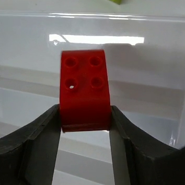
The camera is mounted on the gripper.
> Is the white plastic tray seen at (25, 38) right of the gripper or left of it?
left
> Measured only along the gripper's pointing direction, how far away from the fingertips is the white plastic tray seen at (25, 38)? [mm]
106 millimeters
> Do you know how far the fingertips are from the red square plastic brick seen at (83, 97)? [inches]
0.6 inches
